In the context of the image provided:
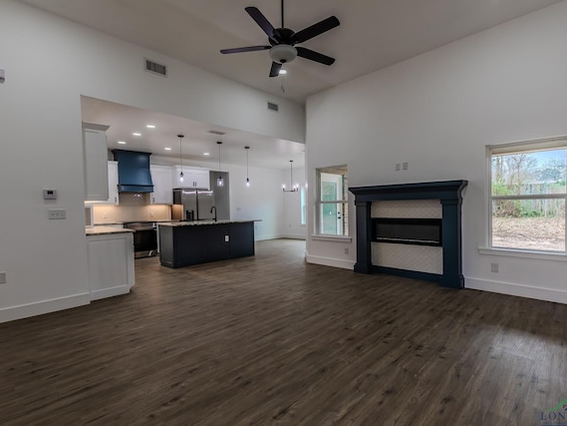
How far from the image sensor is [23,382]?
7.31 feet

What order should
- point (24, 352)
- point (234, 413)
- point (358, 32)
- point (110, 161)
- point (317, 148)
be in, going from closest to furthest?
point (234, 413)
point (24, 352)
point (358, 32)
point (317, 148)
point (110, 161)

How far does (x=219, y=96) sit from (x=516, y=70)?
4.78 metres

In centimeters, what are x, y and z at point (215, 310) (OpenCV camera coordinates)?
(-85, 124, 368)

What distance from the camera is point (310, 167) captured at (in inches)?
262

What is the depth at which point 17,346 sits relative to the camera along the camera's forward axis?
2.83m

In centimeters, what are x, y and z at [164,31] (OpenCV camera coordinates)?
(-171, -262, 422)

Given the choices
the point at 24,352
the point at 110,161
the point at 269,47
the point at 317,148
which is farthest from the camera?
the point at 110,161

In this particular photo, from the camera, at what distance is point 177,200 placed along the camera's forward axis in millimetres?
8937

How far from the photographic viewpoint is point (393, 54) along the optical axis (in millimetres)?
4887

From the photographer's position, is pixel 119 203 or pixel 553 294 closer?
pixel 553 294

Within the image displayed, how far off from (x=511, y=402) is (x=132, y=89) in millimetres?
5601

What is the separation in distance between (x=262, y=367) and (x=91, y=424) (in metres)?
1.14

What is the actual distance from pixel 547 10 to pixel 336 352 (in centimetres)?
504

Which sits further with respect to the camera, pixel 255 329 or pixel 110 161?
pixel 110 161

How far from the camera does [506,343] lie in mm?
2638

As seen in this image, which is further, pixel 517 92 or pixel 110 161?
pixel 110 161

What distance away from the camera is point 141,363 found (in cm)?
245

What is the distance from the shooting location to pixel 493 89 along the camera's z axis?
13.6ft

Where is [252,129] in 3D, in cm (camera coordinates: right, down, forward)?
(-65, -177, 614)

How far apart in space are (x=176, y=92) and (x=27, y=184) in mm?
2561

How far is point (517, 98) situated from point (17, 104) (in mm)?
6498

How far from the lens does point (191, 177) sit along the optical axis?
918cm
